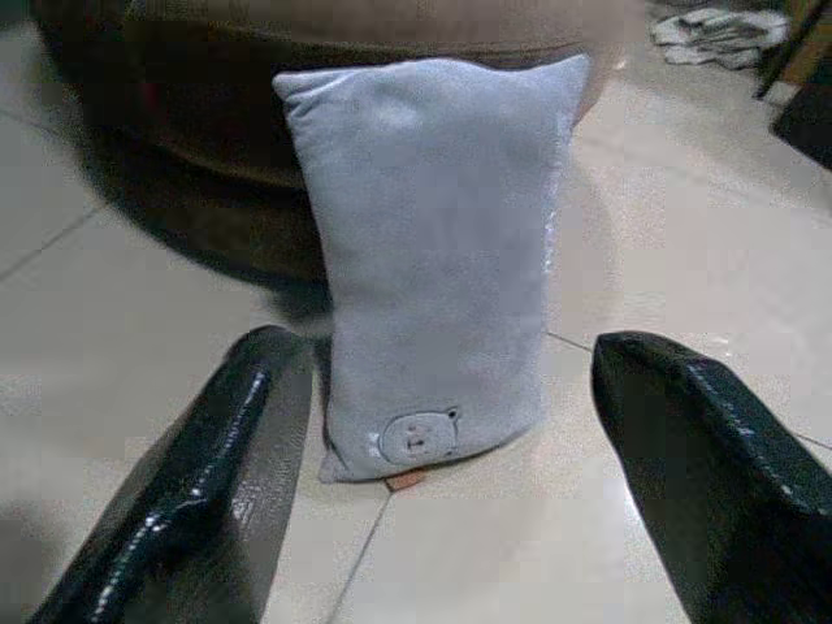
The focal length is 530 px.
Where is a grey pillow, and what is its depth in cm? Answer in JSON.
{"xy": [432, 159], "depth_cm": 39.7}
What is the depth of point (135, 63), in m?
0.478
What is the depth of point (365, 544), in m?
0.500
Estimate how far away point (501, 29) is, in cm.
45.8
